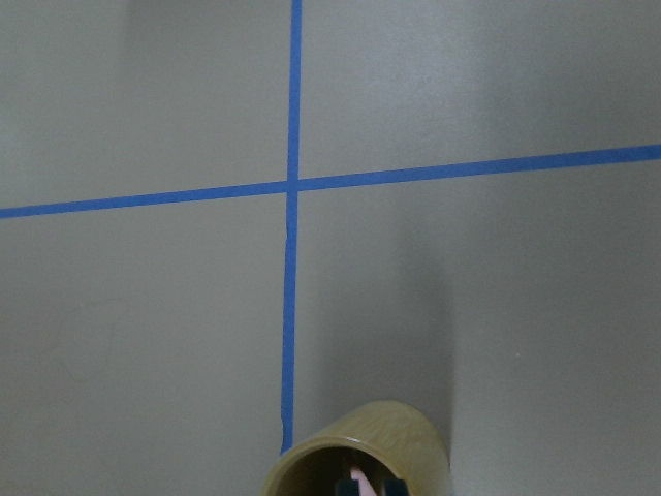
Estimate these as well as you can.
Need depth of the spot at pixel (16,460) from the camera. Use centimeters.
42.7 centimeters.

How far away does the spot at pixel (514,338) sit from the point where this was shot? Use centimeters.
32.2 centimeters.

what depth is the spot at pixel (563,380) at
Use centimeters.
30.9 centimeters.

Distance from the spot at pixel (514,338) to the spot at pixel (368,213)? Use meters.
0.137 meters.

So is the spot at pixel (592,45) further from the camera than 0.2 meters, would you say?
Yes.

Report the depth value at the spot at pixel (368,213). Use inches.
14.5 inches.

